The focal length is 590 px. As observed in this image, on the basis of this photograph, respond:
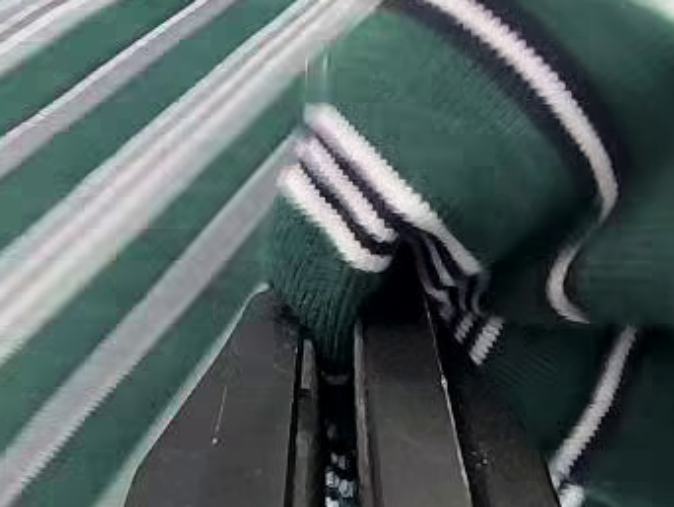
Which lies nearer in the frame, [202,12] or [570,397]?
[570,397]

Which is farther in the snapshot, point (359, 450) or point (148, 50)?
point (148, 50)

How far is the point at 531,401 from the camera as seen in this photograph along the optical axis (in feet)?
0.258

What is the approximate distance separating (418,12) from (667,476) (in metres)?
0.061

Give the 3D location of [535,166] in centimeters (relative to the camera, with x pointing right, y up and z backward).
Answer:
(2.1, 0.9, -6.6)

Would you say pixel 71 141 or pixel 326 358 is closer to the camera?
pixel 326 358

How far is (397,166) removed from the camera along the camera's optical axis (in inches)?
2.63

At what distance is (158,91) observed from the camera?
0.181m

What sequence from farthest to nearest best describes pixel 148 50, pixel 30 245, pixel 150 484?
pixel 148 50
pixel 30 245
pixel 150 484

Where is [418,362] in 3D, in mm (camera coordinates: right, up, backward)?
(9, -12, -66)

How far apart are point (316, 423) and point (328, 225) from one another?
0.022 m

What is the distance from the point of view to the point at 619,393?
7.7 cm

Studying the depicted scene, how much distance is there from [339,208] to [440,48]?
0.021 meters

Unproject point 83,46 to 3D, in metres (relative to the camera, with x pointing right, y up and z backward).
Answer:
(-0.077, 0.063, -0.176)

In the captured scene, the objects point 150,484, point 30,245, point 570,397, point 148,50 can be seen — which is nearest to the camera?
point 150,484

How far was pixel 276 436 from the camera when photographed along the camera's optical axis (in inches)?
2.38

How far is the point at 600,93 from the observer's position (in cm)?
6.4

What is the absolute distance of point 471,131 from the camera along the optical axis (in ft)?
0.216

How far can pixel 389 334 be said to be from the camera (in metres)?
0.069

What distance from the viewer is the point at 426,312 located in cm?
7.1
